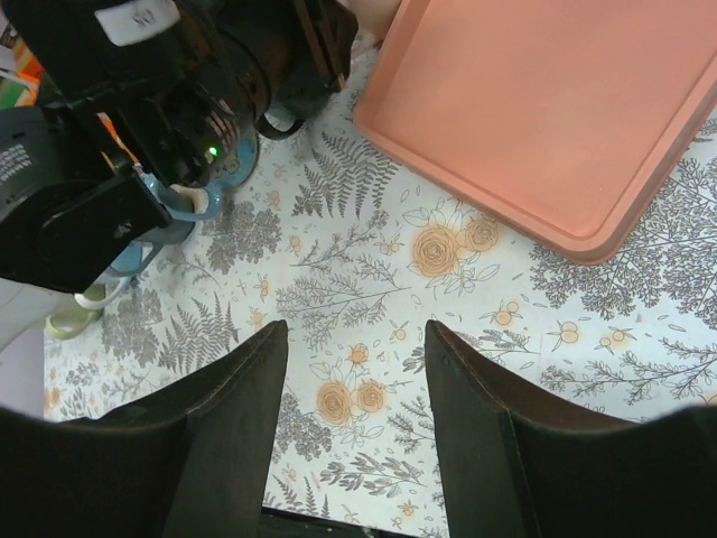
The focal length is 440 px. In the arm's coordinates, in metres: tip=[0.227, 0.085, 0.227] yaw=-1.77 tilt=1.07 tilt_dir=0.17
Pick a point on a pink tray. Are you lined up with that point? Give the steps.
Pink tray: pixel (551, 111)
Going straight down, the gripper lands at: (516, 320)
Error right in the image ≈ 0.032 m
Error up in the image ≈ 0.148 m
Image right, in the arm's axes = (cos(yaw), sin(yaw)) = (cos(-1.77), sin(-1.77)) = (-0.198, -0.980)
Image up, in the arm's axes = (-sin(yaw), cos(yaw)) = (0.980, -0.198)
Move = error right × image right + error up × image up = 0.032 × (-0.198, -0.980) + 0.148 × (0.980, -0.198) = (0.139, -0.061) m
Goal = tip + move = (0.227, 0.085) + (0.139, -0.061) = (0.366, 0.024) m
Distance to move = √(0.139² + (-0.061)²) = 0.152 m
Lined up (within 0.02 m)? 0.152 ≥ 0.02, so no
